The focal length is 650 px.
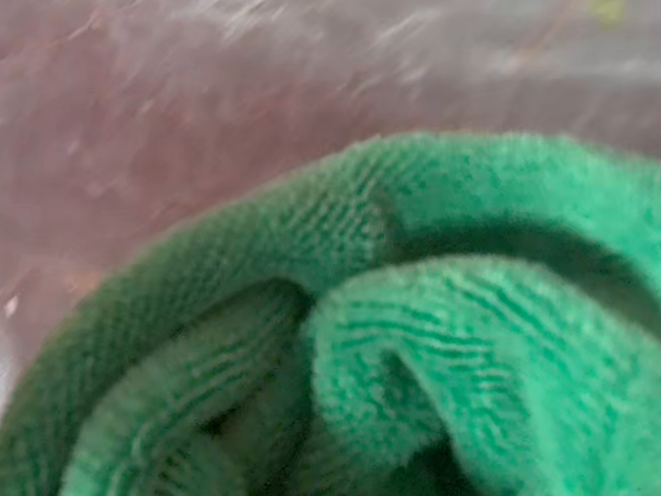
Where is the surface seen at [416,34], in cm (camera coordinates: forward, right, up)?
(15.6, 1.8, 4.5)

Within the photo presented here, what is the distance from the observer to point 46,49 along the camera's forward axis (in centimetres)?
27.2

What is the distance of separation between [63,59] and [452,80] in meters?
0.181

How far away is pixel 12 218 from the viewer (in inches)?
9.63

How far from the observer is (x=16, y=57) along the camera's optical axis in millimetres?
287

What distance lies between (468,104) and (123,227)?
0.112 metres

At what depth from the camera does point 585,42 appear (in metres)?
0.132

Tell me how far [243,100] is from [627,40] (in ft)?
0.315

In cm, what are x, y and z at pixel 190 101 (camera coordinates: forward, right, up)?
(19.9, -4.4, 4.1)

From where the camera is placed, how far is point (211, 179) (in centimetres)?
18.2

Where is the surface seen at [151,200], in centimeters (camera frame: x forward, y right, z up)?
(19.4, -5.6, 1.3)

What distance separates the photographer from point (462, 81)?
0.145m

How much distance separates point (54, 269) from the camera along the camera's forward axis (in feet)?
0.707

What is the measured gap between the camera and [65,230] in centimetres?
21.9

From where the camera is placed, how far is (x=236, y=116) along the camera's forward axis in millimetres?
184
